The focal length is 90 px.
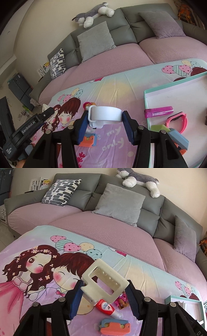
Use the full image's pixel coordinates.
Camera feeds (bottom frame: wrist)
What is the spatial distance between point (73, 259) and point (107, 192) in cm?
77.0

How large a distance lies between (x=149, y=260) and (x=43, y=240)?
0.505m

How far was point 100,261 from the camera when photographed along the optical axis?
0.386ft

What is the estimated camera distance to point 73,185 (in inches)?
30.52

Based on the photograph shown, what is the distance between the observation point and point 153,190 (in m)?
0.723

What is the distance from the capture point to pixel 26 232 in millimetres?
324

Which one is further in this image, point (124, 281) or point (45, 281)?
point (45, 281)

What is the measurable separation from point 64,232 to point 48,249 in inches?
5.81

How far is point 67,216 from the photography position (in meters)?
0.619

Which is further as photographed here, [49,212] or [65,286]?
[49,212]

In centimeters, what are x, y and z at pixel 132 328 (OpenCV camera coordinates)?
(7.2, 18.6, 16.1)

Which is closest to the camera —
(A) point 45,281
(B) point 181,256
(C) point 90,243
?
(A) point 45,281

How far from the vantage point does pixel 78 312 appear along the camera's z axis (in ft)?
0.558

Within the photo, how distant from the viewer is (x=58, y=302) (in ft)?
0.209

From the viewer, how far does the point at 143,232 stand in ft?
2.546

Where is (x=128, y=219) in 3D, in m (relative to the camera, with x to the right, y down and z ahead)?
(0.212, -0.285, 0.736)

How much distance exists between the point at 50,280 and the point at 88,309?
4.83 inches

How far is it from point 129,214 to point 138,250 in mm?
408

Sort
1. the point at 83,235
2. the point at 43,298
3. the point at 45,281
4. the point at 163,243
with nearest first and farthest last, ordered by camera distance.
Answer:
the point at 43,298 < the point at 45,281 < the point at 83,235 < the point at 163,243

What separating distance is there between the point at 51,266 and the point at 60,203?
0.833 m

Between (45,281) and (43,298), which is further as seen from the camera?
(45,281)

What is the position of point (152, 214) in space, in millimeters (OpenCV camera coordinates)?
(526, -415, 836)

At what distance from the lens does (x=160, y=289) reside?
276 millimetres
